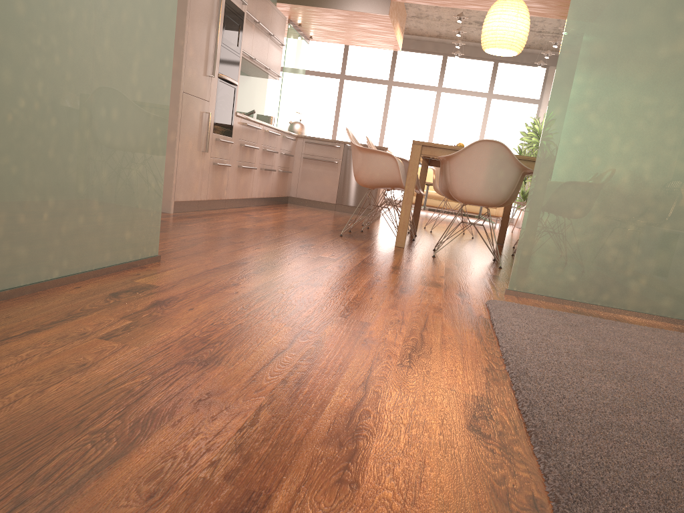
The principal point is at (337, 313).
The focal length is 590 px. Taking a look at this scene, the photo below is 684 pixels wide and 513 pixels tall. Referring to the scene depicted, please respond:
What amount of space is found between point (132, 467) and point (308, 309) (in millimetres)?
1250

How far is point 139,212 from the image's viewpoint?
236cm

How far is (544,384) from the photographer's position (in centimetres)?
160

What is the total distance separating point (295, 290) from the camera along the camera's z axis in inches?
95.6

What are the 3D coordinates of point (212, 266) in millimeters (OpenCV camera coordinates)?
(-564, -212, 2660)

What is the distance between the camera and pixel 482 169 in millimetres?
4100

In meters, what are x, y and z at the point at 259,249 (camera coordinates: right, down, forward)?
(-0.45, -0.37, 3.40)

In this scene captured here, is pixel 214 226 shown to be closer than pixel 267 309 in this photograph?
No

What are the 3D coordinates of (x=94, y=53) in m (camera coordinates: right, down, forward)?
(-0.78, -0.84, 1.90)

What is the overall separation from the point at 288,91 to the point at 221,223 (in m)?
5.86

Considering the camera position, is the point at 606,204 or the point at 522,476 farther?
the point at 606,204

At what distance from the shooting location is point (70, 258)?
77.6 inches

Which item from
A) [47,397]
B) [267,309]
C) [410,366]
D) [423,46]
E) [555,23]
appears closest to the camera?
[47,397]

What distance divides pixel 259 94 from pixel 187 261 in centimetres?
607

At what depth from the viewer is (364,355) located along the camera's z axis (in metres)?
1.69

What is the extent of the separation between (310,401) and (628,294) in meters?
2.34

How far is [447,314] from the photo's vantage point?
2.41m

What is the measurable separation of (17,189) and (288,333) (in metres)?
0.87

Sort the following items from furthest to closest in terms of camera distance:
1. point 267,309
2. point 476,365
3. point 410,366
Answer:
point 267,309, point 476,365, point 410,366

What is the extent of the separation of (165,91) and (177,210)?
2358 millimetres

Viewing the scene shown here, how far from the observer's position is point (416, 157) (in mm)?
4455

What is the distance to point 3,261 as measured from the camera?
65.5 inches

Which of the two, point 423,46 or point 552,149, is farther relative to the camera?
point 423,46
